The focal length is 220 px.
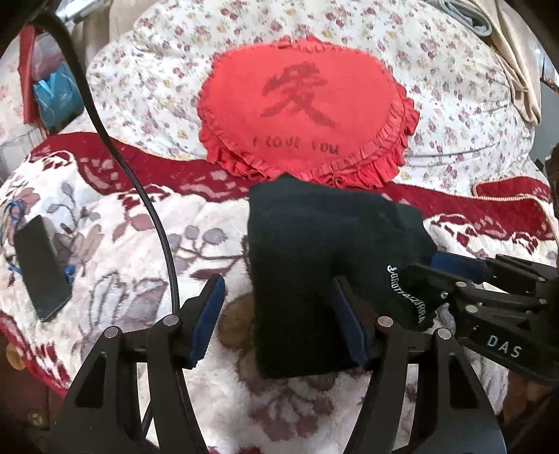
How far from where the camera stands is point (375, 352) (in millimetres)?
63

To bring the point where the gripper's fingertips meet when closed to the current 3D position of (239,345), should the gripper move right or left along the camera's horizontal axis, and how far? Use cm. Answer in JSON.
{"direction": "left", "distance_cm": 3.1}

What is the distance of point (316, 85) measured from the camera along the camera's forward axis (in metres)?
0.285

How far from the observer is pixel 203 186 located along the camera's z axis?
296 mm

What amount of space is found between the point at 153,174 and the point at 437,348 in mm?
444

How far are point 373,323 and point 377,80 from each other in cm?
39.8

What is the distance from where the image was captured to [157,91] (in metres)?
0.390

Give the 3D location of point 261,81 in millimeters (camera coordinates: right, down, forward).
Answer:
(-25, -242, 292)

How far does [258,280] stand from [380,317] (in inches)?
3.53

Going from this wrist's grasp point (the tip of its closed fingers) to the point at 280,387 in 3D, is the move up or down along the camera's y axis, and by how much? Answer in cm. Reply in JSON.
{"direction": "down", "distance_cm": 9.1}

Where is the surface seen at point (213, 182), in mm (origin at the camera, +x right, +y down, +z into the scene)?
(-94, -69, 308)

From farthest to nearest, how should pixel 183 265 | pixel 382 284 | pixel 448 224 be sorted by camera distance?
pixel 448 224 > pixel 183 265 > pixel 382 284

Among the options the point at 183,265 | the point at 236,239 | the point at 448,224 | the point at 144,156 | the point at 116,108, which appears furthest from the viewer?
the point at 116,108

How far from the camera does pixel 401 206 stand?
0.216 metres

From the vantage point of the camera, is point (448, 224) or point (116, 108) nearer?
point (448, 224)

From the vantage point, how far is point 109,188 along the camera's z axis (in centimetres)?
30.7

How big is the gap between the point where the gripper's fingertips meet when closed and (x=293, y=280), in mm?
20

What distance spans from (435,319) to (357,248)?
0.412 ft

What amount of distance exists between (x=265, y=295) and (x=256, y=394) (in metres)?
0.087

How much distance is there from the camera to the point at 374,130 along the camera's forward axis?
304 millimetres

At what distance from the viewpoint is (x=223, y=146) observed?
348 millimetres

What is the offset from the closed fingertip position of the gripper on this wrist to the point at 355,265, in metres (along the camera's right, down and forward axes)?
(0.063, -0.005, 0.034)

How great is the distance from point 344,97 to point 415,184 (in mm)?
274

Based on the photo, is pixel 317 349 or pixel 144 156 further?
pixel 144 156

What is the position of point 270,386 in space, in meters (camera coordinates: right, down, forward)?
(-0.005, 0.124, 0.138)

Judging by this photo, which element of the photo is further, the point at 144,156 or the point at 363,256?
the point at 144,156

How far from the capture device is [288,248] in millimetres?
164
